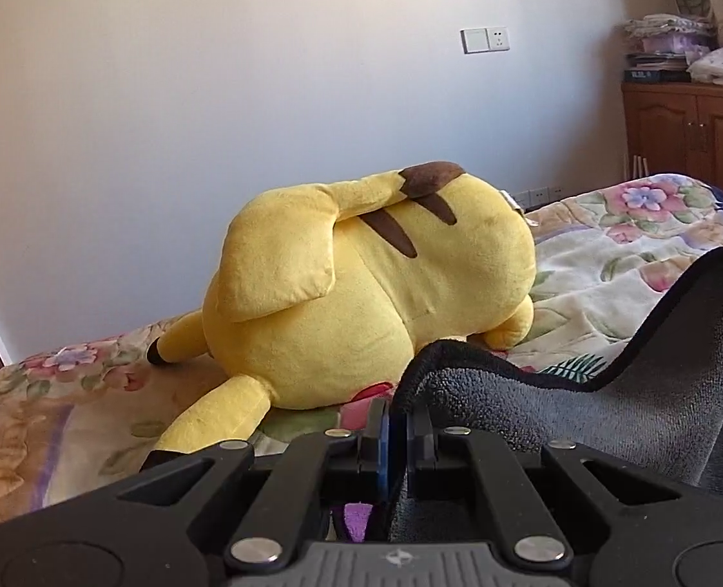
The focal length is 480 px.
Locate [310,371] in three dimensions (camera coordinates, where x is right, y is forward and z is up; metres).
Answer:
(-0.050, 0.456, -0.075)

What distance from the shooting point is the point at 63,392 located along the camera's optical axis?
56.8 centimetres

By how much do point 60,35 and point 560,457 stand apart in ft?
5.362

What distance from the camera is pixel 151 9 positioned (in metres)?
1.152

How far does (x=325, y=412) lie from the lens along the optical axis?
0.475 meters

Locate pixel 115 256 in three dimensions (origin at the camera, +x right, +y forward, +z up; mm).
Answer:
(-790, 1389, 118)

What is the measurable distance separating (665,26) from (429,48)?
33.53 inches

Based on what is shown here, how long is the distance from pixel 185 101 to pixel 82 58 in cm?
38.4

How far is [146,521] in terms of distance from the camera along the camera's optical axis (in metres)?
0.065

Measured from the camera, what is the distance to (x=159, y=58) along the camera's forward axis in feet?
3.985

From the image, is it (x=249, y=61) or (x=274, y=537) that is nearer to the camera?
(x=274, y=537)

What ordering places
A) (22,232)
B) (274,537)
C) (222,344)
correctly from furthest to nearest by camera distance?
1. (22,232)
2. (222,344)
3. (274,537)

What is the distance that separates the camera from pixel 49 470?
16.47 inches

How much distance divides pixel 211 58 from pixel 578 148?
1.306 m

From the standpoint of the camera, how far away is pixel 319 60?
1327 millimetres

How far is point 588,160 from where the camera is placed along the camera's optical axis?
5.290 ft

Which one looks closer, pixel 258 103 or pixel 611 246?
pixel 611 246
